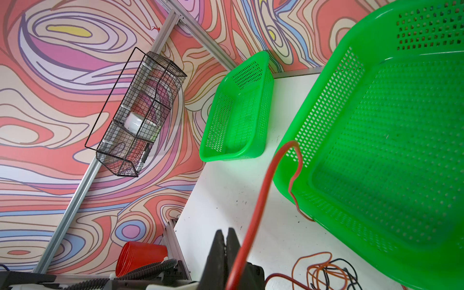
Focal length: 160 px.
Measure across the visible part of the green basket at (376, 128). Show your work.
Physical size: about 40.1 cm
Edges: (372, 13), (372, 264)
Size in the image = 264 - 13 = 251 px
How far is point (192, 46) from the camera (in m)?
0.664
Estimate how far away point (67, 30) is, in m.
0.478
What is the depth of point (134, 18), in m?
0.552
